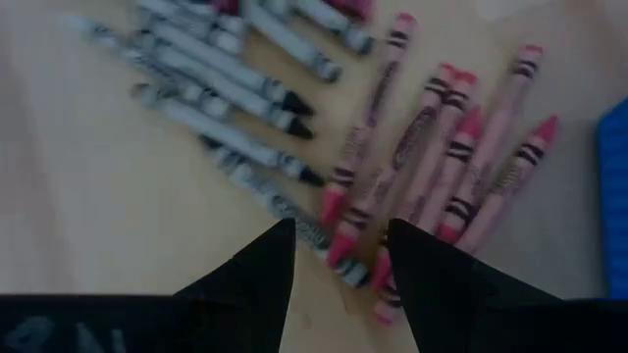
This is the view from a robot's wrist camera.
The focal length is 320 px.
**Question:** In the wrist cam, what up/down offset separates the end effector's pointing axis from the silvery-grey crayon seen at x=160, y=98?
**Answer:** up 4.1 cm

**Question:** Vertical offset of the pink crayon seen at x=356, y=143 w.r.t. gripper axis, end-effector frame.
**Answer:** up 2.5 cm

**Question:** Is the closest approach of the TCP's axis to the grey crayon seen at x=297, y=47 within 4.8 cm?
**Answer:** nope

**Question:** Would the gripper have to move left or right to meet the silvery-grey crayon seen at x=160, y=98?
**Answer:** left

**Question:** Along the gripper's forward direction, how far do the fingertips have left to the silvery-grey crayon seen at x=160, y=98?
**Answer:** 4.4 cm

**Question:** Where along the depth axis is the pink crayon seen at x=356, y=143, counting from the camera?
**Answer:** 12.9 cm

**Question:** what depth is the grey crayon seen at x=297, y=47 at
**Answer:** 13.3 cm

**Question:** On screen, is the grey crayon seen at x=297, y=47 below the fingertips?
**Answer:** nope

